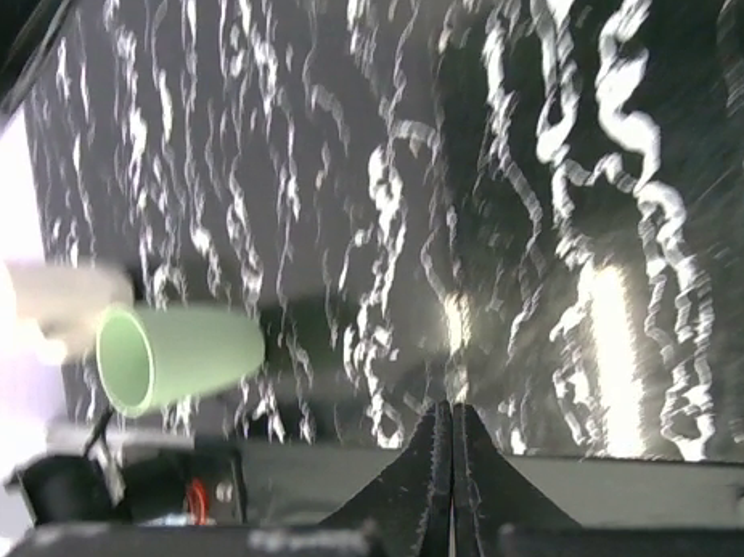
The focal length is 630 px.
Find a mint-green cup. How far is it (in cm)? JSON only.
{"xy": [161, 357], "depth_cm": 43.1}
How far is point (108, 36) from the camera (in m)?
0.607
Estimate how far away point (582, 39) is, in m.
0.338
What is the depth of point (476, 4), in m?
0.373
